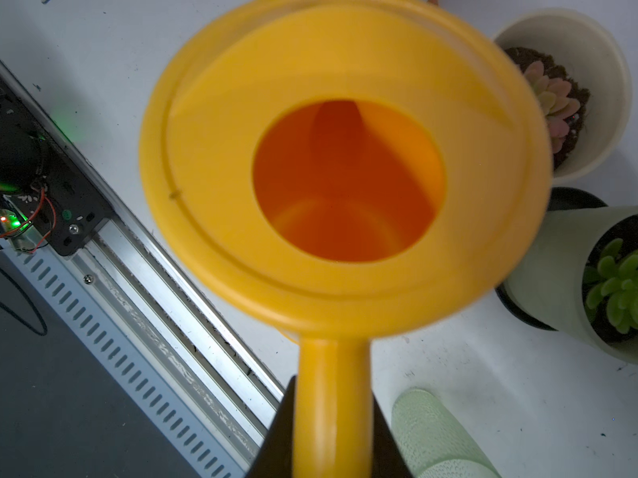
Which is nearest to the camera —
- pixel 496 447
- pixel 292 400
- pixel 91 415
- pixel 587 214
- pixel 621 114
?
pixel 292 400

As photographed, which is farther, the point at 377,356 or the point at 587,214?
the point at 377,356

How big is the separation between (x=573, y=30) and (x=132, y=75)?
1.241 ft

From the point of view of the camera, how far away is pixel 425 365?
28.1 centimetres

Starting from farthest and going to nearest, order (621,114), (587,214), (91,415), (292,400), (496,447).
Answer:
(91,415), (496,447), (587,214), (621,114), (292,400)

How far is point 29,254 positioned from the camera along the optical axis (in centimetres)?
29.6

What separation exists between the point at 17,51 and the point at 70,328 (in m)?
0.280

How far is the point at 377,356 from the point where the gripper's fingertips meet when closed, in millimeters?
208

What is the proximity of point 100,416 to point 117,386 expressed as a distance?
38mm

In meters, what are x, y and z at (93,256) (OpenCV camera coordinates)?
(-0.245, 0.018, 0.296)

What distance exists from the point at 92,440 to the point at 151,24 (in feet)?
1.388

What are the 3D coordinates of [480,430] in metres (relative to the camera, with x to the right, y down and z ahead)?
(0.171, 0.189, 0.282)

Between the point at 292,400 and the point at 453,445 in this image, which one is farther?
the point at 453,445

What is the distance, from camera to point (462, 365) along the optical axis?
0.915 feet

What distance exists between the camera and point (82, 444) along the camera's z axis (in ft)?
0.998

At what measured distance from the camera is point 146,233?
0.291 meters

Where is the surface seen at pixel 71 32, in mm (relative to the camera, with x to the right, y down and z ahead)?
(-257, -201, 283)

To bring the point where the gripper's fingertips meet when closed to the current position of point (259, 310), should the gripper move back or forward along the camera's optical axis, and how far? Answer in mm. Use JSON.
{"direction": "back", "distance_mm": 47}

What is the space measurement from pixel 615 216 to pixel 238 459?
0.393 metres

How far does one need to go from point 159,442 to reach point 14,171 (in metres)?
0.295

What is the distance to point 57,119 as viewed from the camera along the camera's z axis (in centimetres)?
28.9

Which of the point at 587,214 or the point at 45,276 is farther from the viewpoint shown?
the point at 45,276

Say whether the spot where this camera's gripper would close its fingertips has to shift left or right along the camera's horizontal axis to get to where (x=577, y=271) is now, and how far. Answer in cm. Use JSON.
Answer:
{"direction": "right", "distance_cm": 17.0}

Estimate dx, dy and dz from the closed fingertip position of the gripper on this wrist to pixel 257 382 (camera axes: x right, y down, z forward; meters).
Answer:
(-0.069, 0.098, 0.202)

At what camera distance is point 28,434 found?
0.307 metres

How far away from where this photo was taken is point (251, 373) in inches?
11.70

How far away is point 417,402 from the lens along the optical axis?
0.260m
